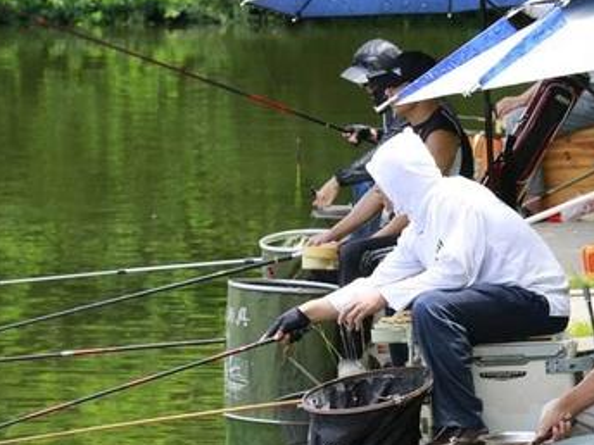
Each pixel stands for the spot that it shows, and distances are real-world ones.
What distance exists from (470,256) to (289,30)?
62526 mm

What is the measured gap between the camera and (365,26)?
256ft

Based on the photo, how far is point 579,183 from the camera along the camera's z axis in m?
26.5

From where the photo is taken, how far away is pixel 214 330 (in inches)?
1051

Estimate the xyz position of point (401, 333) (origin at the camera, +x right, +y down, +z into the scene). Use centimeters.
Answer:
(34, 36, 1701)

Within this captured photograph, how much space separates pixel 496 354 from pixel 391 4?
29.6 ft

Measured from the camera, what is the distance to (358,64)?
20501 mm

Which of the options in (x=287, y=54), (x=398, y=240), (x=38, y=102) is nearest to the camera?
(x=398, y=240)

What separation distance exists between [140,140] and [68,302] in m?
18.0

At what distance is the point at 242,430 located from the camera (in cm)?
1925

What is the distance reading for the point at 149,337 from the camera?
26403mm

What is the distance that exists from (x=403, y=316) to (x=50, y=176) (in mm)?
24907

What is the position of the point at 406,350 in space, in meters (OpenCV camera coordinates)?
(0.36, 0.43, 17.51)

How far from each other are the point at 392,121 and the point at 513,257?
215 inches

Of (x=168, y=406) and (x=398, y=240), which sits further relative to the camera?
(x=168, y=406)

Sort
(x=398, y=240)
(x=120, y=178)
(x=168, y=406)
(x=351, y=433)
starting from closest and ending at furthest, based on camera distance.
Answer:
1. (x=351, y=433)
2. (x=398, y=240)
3. (x=168, y=406)
4. (x=120, y=178)

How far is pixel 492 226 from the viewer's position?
16.5m

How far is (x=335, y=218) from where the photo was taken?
23.8 m

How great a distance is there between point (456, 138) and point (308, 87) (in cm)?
3744

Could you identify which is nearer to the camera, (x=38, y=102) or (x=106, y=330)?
(x=106, y=330)

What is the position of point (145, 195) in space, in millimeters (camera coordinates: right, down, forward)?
(-1110, -197, 38710)

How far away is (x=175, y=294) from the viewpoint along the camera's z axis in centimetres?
2922

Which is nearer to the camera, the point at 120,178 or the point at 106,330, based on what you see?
the point at 106,330
